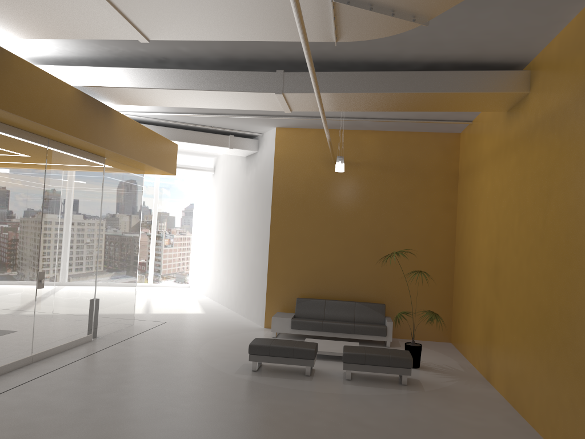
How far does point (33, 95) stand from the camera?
6.30m

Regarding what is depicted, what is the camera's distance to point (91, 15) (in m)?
5.00

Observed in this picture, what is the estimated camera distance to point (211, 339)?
9743 millimetres

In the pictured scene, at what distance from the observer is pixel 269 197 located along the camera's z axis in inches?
453

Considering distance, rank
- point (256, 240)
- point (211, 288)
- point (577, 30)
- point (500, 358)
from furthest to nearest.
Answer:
point (211, 288) → point (256, 240) → point (500, 358) → point (577, 30)

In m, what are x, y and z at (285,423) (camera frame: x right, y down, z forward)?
(-0.08, 2.23, 5.55)

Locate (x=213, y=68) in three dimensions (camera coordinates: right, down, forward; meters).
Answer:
(-1.19, -2.26, 7.62)

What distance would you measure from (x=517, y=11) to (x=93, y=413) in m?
6.20

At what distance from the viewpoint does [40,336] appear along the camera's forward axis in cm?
753

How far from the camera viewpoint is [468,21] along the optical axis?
554 cm

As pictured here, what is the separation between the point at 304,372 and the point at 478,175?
4.68 m

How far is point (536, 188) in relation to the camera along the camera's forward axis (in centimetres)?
617

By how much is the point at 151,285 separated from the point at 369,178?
403 inches

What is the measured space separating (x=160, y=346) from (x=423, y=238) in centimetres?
582

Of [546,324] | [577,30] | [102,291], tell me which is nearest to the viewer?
[577,30]

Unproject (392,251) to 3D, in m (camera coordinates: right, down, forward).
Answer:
(2.17, 0.69, 11.01)

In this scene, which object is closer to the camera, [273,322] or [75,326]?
[75,326]

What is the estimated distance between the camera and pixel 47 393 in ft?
19.9

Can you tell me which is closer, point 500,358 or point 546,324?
point 546,324

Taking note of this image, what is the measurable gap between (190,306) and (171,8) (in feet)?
34.0

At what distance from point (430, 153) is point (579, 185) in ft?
20.1

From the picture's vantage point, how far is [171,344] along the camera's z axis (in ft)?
29.9

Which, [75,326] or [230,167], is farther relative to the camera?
[230,167]
